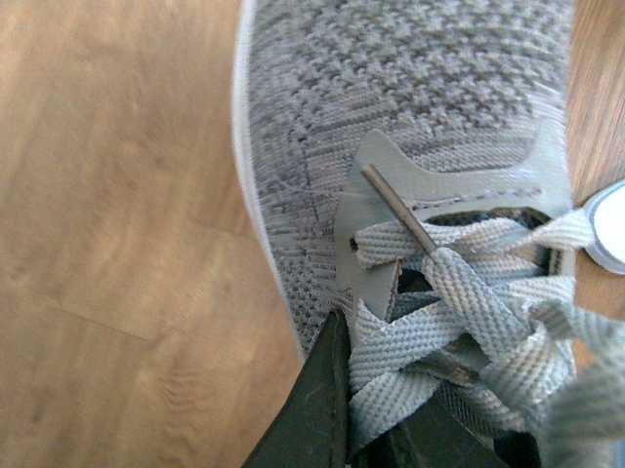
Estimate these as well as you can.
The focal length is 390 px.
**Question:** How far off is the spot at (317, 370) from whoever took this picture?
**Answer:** 2.8 inches

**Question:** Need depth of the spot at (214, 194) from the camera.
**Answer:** 16.9 inches

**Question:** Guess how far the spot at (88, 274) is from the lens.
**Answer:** 17.1 inches

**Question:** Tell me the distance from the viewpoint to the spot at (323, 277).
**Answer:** 3.7 inches

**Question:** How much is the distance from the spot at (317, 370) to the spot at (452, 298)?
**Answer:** 1.1 inches

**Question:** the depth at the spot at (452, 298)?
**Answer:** 2.6 inches

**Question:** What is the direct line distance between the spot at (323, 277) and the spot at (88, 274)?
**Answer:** 16.8 inches

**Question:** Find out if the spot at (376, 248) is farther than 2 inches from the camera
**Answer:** Yes

